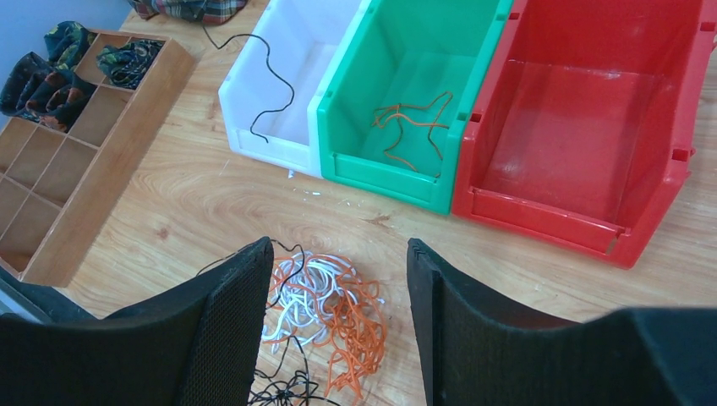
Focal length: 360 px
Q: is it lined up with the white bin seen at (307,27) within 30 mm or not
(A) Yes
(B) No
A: B
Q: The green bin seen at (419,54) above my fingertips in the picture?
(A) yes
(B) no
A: A
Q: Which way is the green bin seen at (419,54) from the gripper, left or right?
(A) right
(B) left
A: A
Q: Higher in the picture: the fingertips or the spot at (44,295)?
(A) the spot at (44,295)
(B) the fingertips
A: B
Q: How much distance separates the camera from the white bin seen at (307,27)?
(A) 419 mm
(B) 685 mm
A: A
